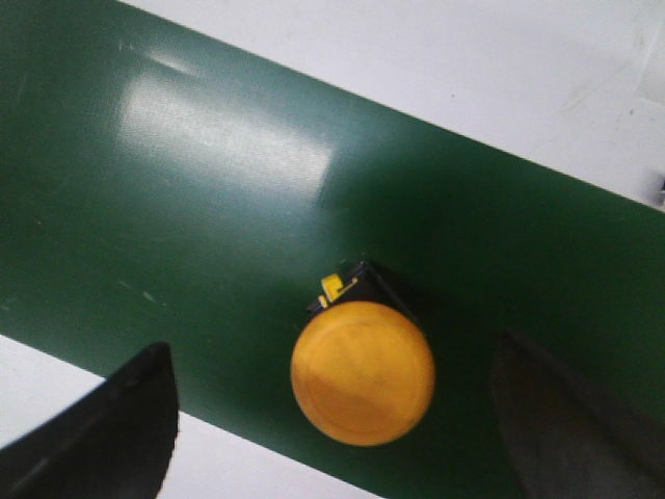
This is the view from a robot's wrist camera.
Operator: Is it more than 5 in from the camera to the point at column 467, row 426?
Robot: yes
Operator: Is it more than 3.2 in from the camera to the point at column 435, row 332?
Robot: yes
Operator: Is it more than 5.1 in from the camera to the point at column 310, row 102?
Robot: yes
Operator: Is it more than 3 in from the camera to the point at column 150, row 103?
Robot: yes
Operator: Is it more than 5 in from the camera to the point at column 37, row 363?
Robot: yes
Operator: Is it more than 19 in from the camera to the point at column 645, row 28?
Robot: no
